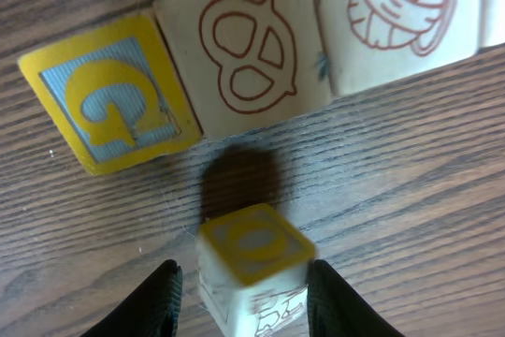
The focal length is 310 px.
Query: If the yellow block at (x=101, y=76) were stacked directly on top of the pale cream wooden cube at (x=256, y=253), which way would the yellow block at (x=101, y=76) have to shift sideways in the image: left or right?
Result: right
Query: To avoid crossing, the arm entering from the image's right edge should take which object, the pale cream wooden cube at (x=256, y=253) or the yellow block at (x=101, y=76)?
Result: the pale cream wooden cube
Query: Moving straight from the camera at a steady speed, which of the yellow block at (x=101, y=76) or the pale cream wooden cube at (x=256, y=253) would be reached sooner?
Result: the yellow block
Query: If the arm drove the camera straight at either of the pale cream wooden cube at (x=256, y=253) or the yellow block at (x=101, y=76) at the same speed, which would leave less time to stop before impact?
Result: the yellow block
